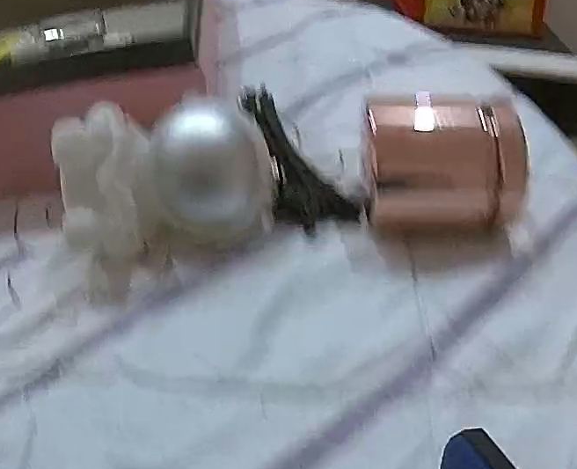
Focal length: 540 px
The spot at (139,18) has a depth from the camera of 0.341m.
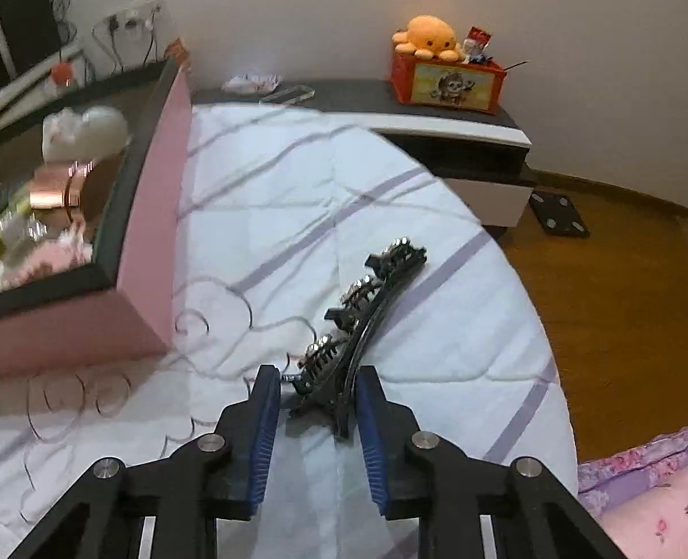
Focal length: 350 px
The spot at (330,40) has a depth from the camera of 0.941m.
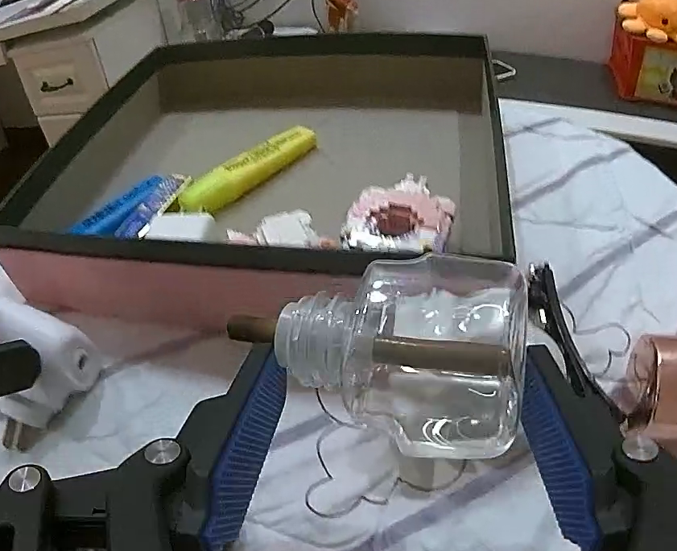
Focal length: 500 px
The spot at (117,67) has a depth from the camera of 0.943m.
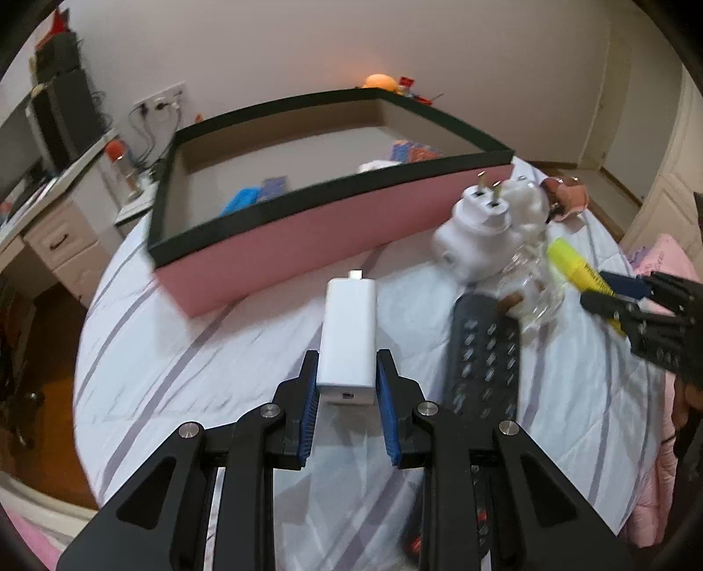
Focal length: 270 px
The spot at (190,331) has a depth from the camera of 0.146m.
